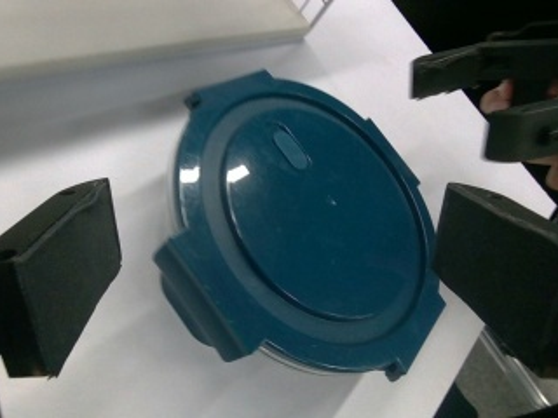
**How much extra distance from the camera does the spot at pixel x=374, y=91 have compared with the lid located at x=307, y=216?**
about 8.8 in

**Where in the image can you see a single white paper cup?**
not visible

